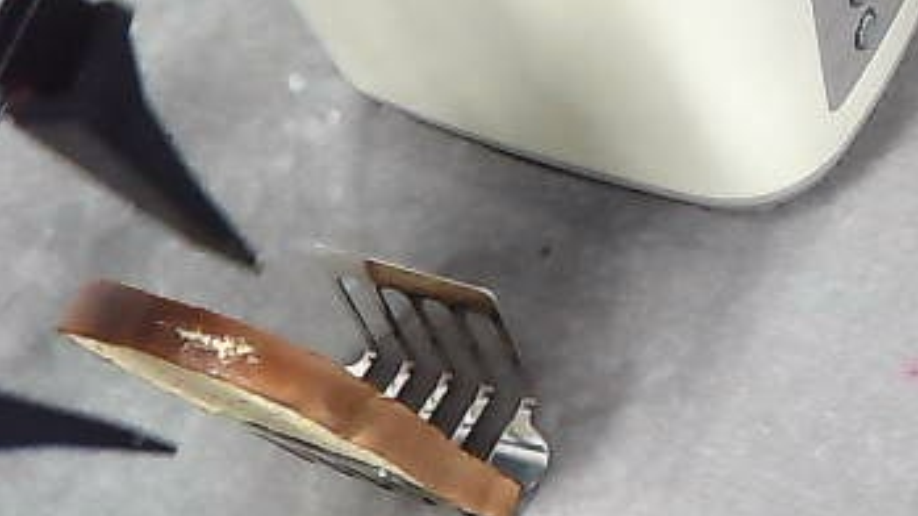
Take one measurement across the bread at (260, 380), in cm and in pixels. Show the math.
True size ≈ 15.6 cm
Endpoints: (71, 304), (513, 481)
Apparent size = sqrt((513 - 71)^2 + (481 - 304)^2) = 476 px
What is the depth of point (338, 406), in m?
0.34
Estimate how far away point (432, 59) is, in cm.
45.9
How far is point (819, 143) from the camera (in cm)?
43.0
